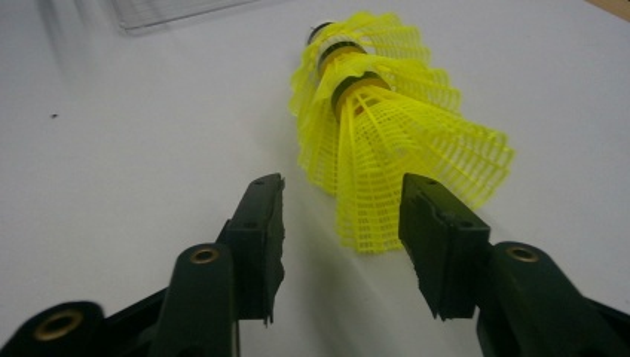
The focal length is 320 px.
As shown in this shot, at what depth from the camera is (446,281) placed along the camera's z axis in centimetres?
6.9

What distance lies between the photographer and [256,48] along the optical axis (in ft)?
0.675

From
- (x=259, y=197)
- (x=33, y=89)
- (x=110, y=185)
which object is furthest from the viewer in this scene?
(x=33, y=89)

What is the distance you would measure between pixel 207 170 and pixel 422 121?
3.94 inches

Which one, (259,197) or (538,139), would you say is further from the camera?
(538,139)

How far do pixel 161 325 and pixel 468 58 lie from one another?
0.231m

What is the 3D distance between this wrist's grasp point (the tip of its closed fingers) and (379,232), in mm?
19

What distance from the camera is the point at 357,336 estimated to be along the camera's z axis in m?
0.115

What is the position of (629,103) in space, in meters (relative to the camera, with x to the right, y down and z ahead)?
(0.194, -0.046, 0.198)

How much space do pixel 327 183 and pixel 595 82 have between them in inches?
7.80

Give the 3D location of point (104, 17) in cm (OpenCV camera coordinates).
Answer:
(-14.1, -10.8, 21.5)

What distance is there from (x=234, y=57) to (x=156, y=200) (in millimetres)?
105

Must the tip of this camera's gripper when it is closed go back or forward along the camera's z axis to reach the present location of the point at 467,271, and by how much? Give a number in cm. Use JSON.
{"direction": "back", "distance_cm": 4.4}

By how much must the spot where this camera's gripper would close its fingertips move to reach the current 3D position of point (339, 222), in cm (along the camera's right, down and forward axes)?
(0.1, 1.1, 1.8)

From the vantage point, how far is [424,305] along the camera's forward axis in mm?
122

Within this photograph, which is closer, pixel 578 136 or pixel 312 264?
pixel 312 264

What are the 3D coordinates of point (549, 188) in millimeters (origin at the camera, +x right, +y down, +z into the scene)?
(115, 5, 157)

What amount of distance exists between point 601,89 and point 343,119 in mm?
205

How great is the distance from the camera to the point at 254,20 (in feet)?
0.734

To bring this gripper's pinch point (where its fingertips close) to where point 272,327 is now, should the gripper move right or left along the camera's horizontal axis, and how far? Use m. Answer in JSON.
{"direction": "left", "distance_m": 0.024}

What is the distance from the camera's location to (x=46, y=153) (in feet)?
0.492

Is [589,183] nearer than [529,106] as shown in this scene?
Yes

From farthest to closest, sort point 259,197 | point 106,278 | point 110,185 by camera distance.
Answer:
point 110,185
point 106,278
point 259,197

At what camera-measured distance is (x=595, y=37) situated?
0.238 m

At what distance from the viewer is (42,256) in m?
0.123

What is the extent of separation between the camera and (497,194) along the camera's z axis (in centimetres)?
15.2

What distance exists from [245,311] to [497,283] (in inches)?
2.04
